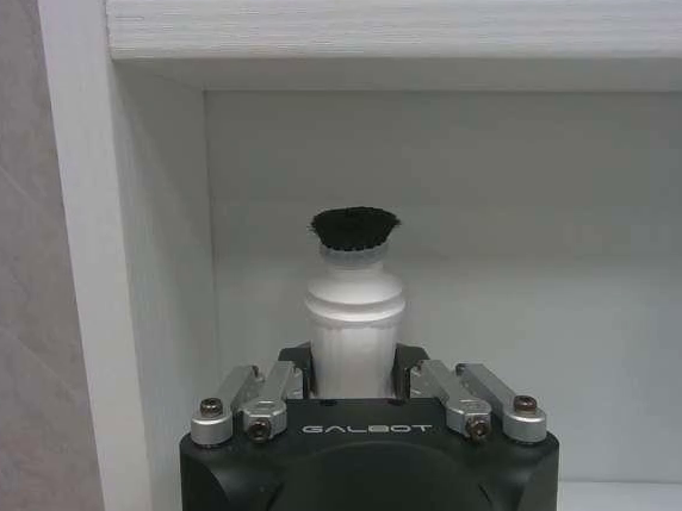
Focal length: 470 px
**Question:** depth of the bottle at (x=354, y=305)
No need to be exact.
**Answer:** roughly 18 cm

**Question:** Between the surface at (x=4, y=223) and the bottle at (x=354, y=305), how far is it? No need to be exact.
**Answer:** roughly 19 cm

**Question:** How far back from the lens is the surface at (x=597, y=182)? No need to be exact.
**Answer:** roughly 21 cm

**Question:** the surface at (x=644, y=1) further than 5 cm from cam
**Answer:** yes

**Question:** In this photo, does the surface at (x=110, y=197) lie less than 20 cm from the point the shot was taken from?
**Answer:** yes

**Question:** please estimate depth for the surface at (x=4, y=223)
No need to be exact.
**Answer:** roughly 24 cm

